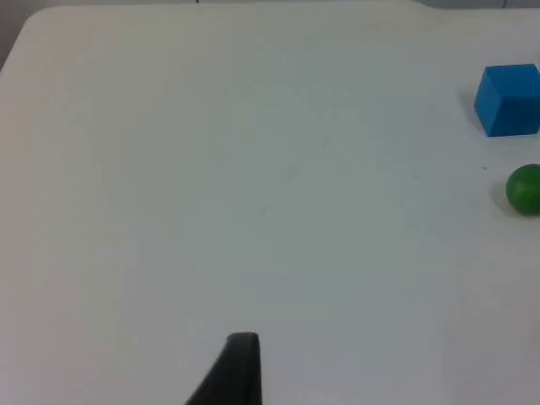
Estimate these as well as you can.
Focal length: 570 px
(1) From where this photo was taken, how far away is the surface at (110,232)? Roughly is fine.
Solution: 48 centimetres
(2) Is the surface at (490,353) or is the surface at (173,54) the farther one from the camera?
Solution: The surface at (173,54)
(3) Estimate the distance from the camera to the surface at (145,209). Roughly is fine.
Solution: 50 centimetres
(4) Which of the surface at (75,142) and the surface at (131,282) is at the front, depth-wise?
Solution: The surface at (131,282)
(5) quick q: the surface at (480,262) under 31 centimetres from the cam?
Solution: Nope
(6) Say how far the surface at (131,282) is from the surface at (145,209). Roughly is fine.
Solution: 8 centimetres
